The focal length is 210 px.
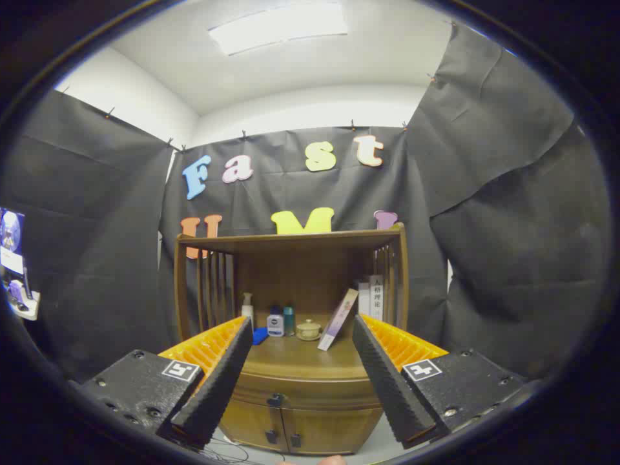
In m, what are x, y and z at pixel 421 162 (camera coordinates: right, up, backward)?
(0.622, 0.450, -0.977)

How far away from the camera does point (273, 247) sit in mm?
556

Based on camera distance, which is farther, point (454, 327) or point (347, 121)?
point (347, 121)

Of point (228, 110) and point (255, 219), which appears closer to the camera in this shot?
point (255, 219)

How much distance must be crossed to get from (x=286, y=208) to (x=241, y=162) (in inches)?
19.57

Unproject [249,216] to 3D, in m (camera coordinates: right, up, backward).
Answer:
(-0.341, 0.108, -1.141)

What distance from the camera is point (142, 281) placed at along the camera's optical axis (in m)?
0.91

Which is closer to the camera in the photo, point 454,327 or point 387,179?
point 454,327

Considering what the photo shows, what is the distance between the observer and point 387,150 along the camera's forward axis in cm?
110.7

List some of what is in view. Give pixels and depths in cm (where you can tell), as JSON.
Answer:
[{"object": "leaning book", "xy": [338, 320], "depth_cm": 53.5}, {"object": "countertop", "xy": [301, 358], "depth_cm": 47.8}, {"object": "pump bottle", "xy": [247, 309], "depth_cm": 68.8}, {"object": "small dark handle", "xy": [275, 400]}, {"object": "wooden cabinet", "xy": [301, 387], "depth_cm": 32.9}, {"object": "lidded jar", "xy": [308, 330], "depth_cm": 61.7}]

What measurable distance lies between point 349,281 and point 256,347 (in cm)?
41.1

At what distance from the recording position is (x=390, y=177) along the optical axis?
1.06 meters

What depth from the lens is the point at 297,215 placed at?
1108 mm

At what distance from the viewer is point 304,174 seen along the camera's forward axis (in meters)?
1.15

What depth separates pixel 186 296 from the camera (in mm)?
460

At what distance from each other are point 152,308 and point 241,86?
2416 millimetres

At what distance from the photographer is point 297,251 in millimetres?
691

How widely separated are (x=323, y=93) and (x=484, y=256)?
193.3cm
